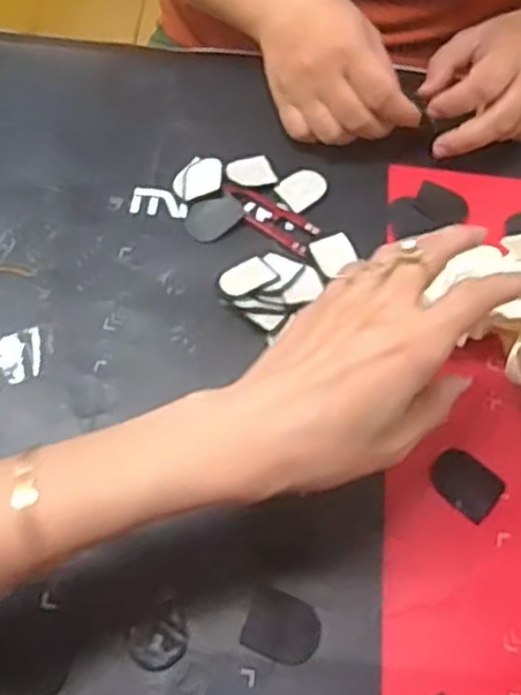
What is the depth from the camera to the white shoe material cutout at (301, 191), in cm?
50.5
